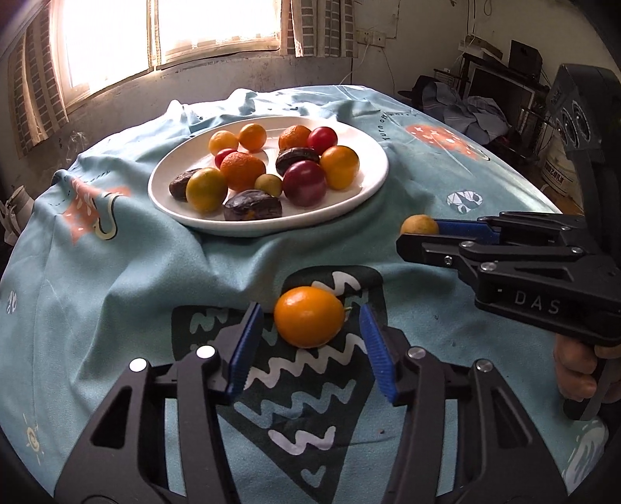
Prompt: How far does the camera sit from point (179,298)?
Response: Approximately 0.121 m.

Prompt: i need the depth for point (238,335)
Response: Approximately 0.087 m.

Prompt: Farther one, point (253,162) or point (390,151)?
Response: Point (390,151).

